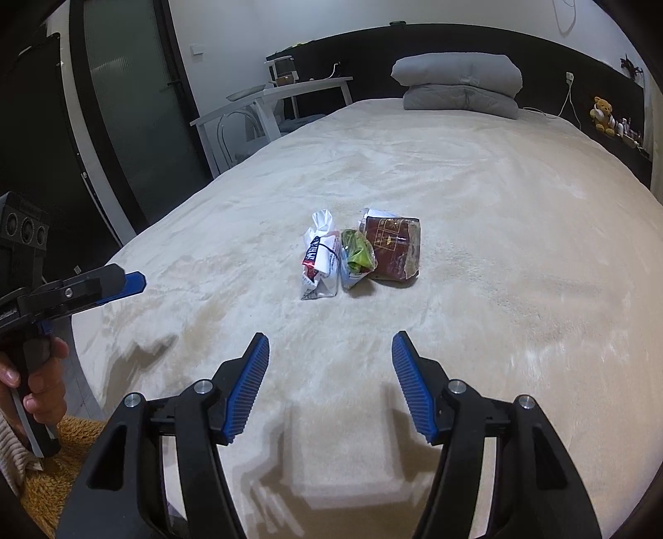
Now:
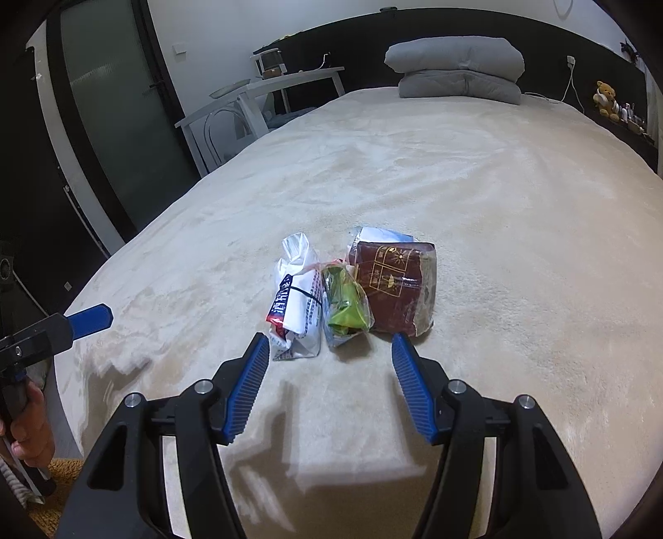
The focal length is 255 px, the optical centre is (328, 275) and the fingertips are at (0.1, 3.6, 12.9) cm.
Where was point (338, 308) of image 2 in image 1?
[354, 252]
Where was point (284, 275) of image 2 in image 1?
[313, 237]
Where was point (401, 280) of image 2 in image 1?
[395, 239]
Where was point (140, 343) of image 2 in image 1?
[181, 294]
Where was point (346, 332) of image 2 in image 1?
[359, 270]
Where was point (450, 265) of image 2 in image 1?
[432, 236]
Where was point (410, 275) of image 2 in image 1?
[402, 235]
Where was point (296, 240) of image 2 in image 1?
[322, 214]
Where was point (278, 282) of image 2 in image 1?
[308, 242]
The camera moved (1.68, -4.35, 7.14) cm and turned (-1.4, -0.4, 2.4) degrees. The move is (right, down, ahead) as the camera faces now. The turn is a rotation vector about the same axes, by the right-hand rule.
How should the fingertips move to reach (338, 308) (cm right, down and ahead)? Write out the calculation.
Match in image 1: (354, 252)
Lens distortion: small
With the camera's turn undone = (354, 252) rotated by (1.4, 0.4, -2.4) degrees = (355, 245)
Shift in y = 245 - 308 = -63 px
Pixels from centre = 245 - 275 = -30 px
Depth = (focal length * move down - pixels from centre * move ahead) / shift = (255 * (-4.35) - (-30) * 7.14) / (-63) = (-1109.25 - (-214.2)) / (-63) = -895.05 / (-63) = 14.2 cm
Right of the camera = (x - centre x) * depth / focal length = (338 - 328) * 14.2 / 255 = 0.6 cm
Down from the camera = (y - centre y) * depth / focal length = (308 - 275) * 14.2 / 255 = 1.8 cm
From the fingertips = (right, down, depth) - fingertips = (0.6, 1.8, 14.2) - (0.1, 3.6, 12.9) = (0.5, -1.8, 1.3) cm
Would closing now pinch that exact spot? no
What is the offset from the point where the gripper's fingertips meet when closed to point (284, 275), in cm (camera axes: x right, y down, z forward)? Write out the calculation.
Match in image 1: (313, 237)
Lens distortion: small
With the camera's turn undone = (313, 237) rotated by (1.4, 0.4, -2.4) degrees = (313, 231)
Shift in y = 231 - 275 = -44 px
Pixels from centre = 231 - 275 = -44 px
Depth = (focal length * move down - pixels from centre * move ahead) / shift = (255 * (-4.35) - (-44) * 7.14) / (-44) = (-1109.25 - (-314.16)) / (-44) = -795.09 / (-44) = 18.1 cm
Right of the camera = (x - centre x) * depth / focal length = (284 - 328) * 18.1 / 255 = -3.1 cm
Down from the camera = (y - centre y) * depth / focal length = (275 - 275) * 18.1 / 255 = 0.0 cm
From the fingertips = (right, down, depth) - fingertips = (-3.1, 0.0, 18.1) - (0.1, 3.6, 12.9) = (-3.2, -3.6, 5.2) cm
Would closing now pinch that exact spot? no
